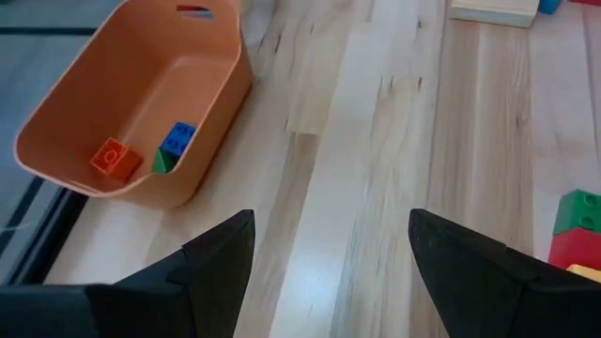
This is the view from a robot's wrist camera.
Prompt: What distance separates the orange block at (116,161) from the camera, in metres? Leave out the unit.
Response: 0.298

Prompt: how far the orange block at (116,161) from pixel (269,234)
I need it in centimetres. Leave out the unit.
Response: 17.1

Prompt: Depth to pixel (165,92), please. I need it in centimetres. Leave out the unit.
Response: 34.7

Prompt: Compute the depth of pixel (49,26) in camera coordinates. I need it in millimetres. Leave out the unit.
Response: 1950

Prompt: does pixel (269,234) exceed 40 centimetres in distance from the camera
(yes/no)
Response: No

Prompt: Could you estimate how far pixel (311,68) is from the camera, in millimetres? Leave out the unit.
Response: 326

